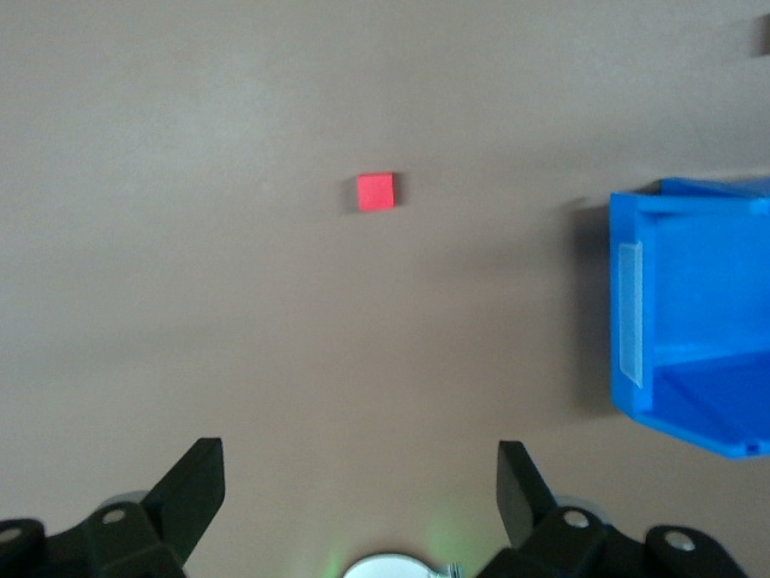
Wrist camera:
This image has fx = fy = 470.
**Question:** What's the distance between the gripper's fingertips and the red cube in cm? Round it. Write numbers in words.
**Answer:** Thirty-six centimetres

